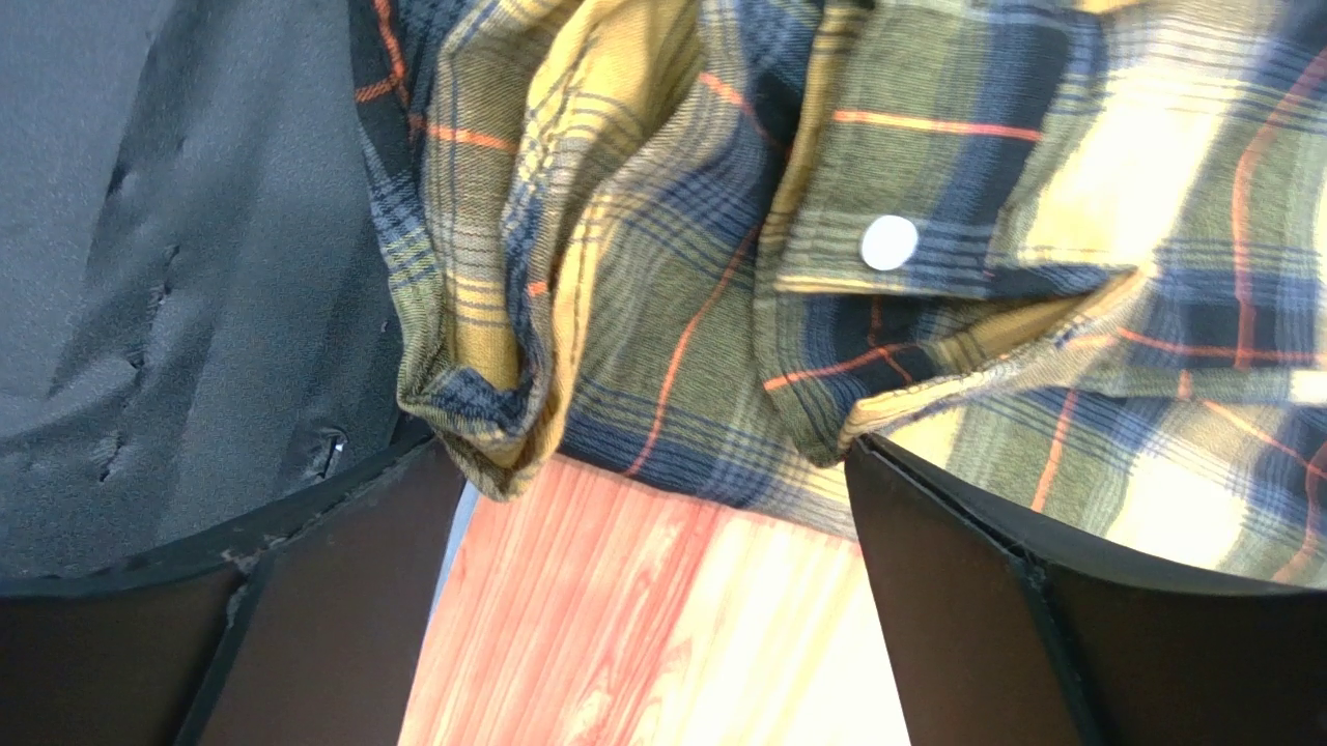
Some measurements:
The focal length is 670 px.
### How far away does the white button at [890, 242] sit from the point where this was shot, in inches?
5.9 inches

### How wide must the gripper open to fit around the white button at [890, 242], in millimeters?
13 millimeters

